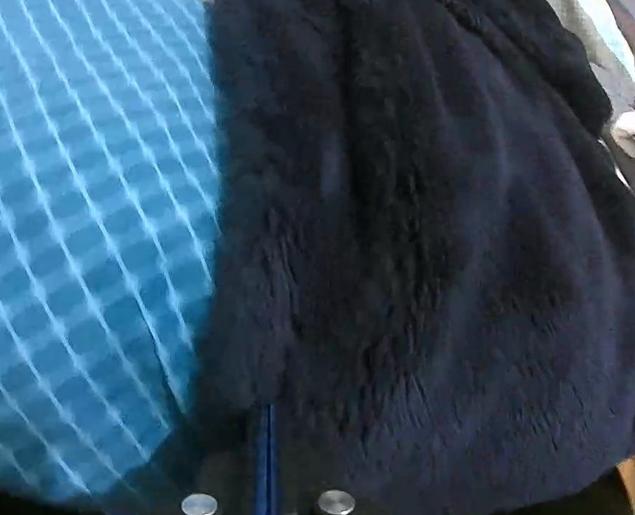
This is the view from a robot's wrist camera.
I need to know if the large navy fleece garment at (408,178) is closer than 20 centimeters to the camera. yep
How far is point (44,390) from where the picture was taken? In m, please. 0.094 meters
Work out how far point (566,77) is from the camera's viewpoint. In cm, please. 35.2 centimeters
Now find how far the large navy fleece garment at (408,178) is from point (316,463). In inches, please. 3.9 inches
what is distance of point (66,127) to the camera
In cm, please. 11.8 centimeters
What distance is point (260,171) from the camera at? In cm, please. 14.6 centimeters
